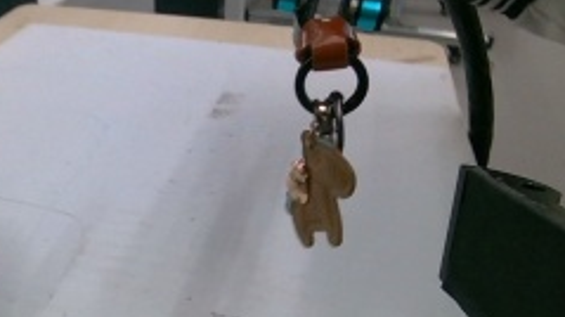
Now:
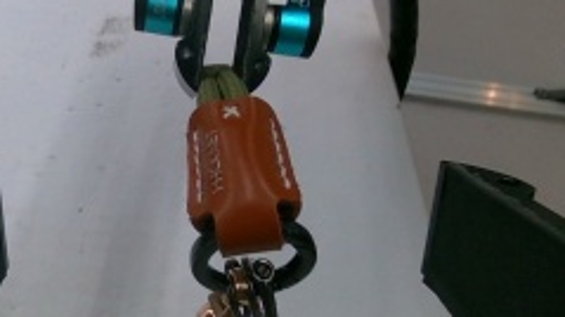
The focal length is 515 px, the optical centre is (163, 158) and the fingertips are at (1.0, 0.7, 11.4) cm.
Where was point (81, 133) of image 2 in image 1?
[196, 168]
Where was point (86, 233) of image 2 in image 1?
[196, 234]
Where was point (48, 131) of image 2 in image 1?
[170, 164]
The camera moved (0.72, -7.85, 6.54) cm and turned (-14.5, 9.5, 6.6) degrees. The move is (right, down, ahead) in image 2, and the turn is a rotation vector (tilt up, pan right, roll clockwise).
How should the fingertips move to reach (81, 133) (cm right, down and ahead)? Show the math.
Match in image 1: (196, 168)
Lens distortion: small
Without the rotation = (196, 168) rotated by (14.5, -9.5, -6.6) degrees = (103, 36)
Shift in y = 36 - 133 = -97 px
Pixels from centre = 36 - 158 = -122 px
Depth = (focal length * move down - pixels from centre * move ahead) / shift = (515 * (-7.85) - (-122) * 6.54) / (-97) = (-4042.75 - (-797.88)) / (-97) = -3244.87 / (-97) = 33.5 cm
Right of the camera = (x - centre x) * depth / focal length = (81 - 163) * 33.5 / 515 = -5.3 cm
Down from the camera = (y - centre y) * depth / focal length = (133 - 158) * 33.5 / 515 = -1.6 cm
Offset = (right, down, depth) - fingertips = (-5.3, -1.6, 33.5) - (1.0, 0.7, 11.4) = (-6.3, -2.3, 22.1) cm
Would closing now pinch that exact spot? no
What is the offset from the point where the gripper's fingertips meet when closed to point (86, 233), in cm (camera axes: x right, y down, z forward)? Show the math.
Match in image 1: (196, 234)
Lens distortion: small
Without the rotation = (196, 234) rotated by (14.5, -9.5, -6.6) degrees = (111, 104)
Shift in y = 104 - 233 = -129 px
Pixels from centre = 104 - 158 = -54 px
Depth = (focal length * move down - pixels from centre * move ahead) / shift = (515 * (-7.85) - (-54) * 6.54) / (-129) = (-4042.75 - (-353.16)) / (-129) = -3689.59 / (-129) = 28.6 cm
Right of the camera = (x - centre x) * depth / focal length = (86 - 163) * 28.6 / 515 = -4.3 cm
Down from the camera = (y - centre y) * depth / focal length = (233 - 158) * 28.6 / 515 = 4.2 cm
Offset = (right, down, depth) - fingertips = (-4.3, 4.2, 28.6) - (1.0, 0.7, 11.4) = (-5.3, 3.5, 17.2) cm
Would closing now pinch that exact spot? no
